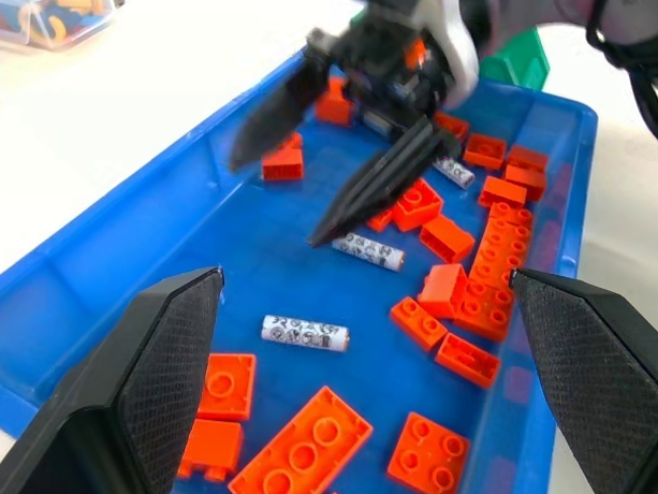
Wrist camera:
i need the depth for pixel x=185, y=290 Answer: Roughly 8.3 cm
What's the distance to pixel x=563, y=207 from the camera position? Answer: Roughly 23.4 cm
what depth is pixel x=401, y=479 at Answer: Roughly 18.0 cm
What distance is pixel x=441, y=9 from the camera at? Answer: Roughly 18.6 cm
